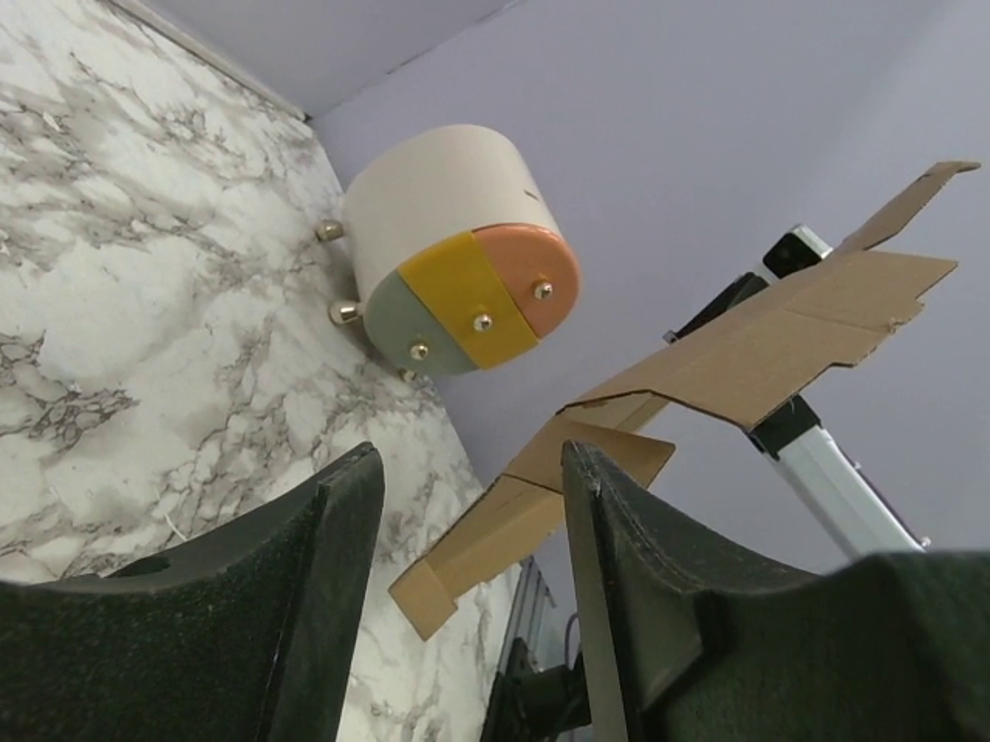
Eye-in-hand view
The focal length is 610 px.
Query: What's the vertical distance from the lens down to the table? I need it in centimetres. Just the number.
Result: 24.7
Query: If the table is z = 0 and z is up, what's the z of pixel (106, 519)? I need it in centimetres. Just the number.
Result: 0.0
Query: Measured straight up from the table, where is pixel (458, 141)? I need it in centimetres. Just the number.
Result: 19.4
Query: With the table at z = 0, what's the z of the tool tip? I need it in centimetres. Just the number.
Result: 20.7
